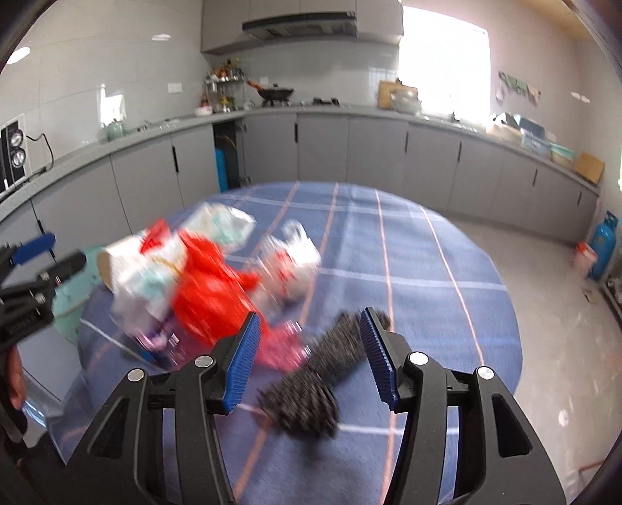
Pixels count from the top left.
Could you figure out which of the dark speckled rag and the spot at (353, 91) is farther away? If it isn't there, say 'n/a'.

The spot at (353, 91).

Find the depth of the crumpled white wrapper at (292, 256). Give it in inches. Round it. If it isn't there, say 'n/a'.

9 inches.

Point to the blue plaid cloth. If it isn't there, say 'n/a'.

(420, 272)

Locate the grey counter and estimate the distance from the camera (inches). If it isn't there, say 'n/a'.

(350, 111), 57 inches

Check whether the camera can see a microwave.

No.

